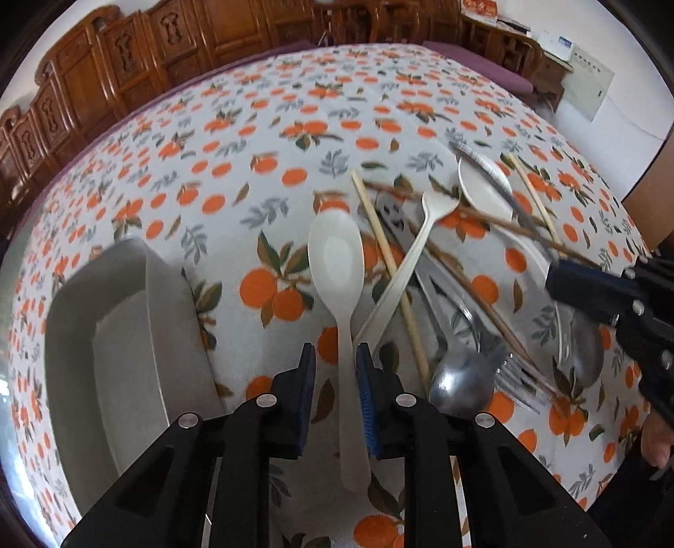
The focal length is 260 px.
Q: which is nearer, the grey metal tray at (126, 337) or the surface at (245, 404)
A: the surface at (245, 404)
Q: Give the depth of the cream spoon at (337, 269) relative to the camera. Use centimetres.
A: 15.2 centimeters
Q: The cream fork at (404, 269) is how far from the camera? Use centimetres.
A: 14.9 centimeters
